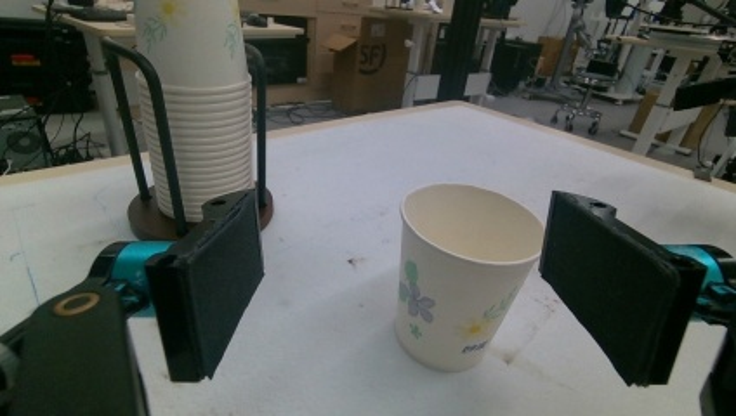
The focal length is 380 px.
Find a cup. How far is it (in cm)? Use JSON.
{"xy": [471, 233], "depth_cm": 21.6}
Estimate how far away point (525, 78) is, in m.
4.44
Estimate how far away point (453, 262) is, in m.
0.16
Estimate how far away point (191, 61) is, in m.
0.22
